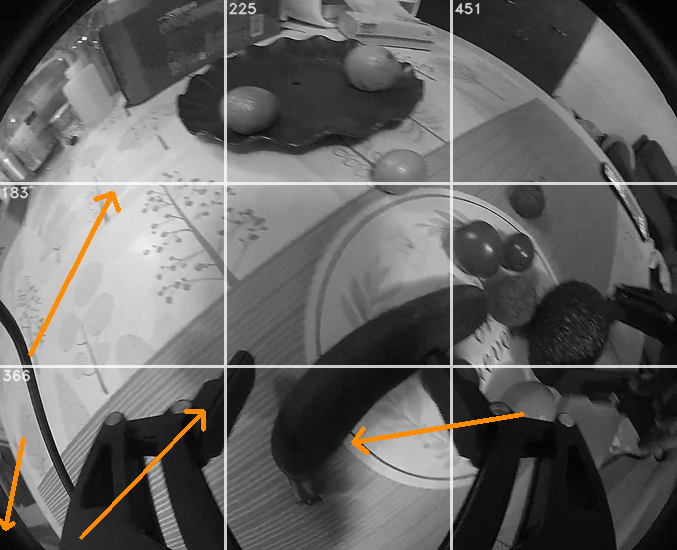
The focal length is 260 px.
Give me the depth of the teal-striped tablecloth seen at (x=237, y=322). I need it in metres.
0.137 m
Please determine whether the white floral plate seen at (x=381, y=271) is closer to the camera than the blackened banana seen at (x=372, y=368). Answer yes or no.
no
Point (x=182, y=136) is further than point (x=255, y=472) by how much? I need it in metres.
0.071 m
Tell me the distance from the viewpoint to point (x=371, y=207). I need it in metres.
0.164 m
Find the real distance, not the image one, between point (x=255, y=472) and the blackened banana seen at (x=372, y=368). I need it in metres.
0.091 m
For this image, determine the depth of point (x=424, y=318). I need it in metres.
0.111 m
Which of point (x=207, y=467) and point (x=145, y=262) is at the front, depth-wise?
point (x=207, y=467)
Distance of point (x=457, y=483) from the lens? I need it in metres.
0.113 m
